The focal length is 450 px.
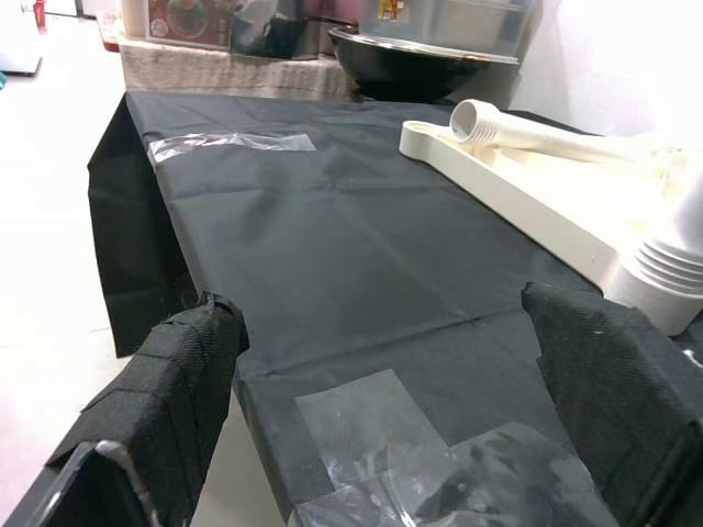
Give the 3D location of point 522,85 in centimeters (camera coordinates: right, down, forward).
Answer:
(36.0, -38.3, 98.3)

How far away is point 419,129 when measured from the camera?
52.7 centimetres

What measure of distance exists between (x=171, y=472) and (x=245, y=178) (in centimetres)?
33.8

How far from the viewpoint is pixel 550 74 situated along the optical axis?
3.032 ft

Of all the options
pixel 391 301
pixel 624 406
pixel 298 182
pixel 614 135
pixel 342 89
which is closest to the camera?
pixel 624 406

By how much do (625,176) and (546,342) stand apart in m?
0.54

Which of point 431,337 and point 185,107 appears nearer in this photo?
point 431,337

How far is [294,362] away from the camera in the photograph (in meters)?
0.21

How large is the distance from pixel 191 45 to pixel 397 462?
1.06 metres

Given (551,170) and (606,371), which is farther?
(551,170)

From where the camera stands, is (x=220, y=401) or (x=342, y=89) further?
(x=342, y=89)

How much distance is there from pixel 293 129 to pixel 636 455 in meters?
0.51

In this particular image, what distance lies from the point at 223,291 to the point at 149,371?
0.20m

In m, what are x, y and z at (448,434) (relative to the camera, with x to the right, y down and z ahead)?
(0.038, 0.076, 0.191)

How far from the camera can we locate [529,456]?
183 millimetres

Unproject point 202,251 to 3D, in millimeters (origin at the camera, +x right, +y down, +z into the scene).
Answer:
(-105, -4, 297)

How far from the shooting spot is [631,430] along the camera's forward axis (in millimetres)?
70

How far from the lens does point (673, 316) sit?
28.0 cm

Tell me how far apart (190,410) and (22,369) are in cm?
118.3

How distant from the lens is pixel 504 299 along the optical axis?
29.6 centimetres

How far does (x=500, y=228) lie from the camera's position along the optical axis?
40.0 cm

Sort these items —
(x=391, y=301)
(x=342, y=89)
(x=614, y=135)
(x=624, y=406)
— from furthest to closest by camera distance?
(x=342, y=89)
(x=614, y=135)
(x=391, y=301)
(x=624, y=406)

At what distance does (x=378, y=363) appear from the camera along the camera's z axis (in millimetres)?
222
